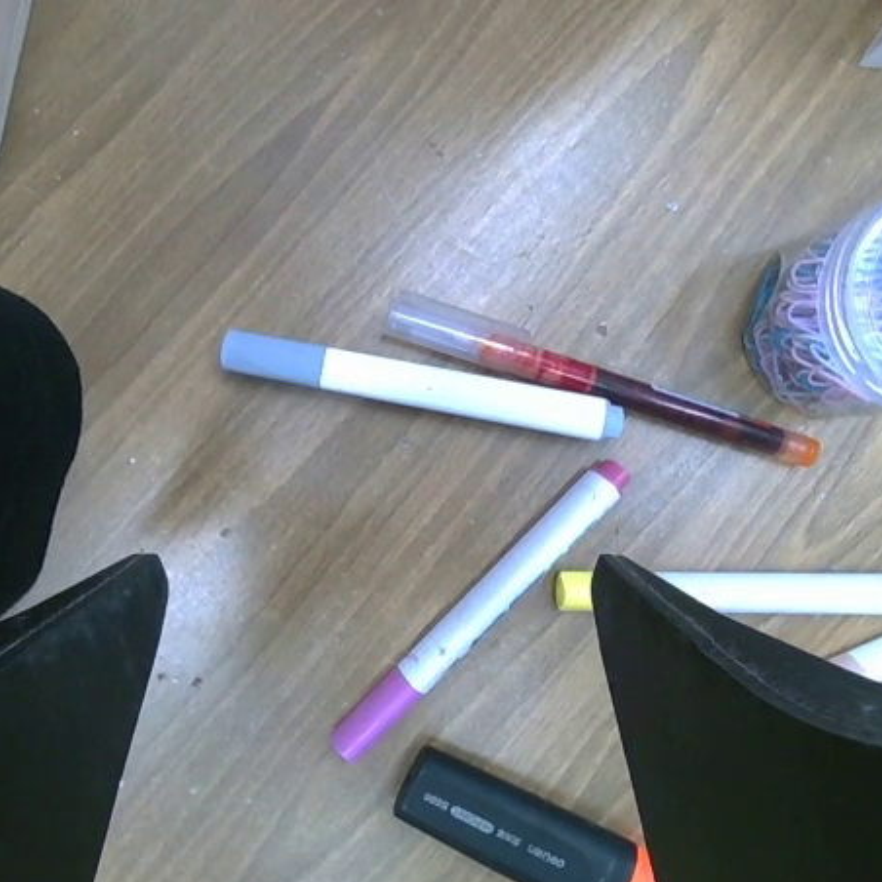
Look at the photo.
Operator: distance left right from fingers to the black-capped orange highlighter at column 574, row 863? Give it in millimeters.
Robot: 57 millimeters right
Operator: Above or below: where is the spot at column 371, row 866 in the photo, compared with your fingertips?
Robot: below
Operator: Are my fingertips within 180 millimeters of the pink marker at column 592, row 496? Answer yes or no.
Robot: yes
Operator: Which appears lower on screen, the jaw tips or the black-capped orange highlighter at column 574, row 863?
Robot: the black-capped orange highlighter at column 574, row 863
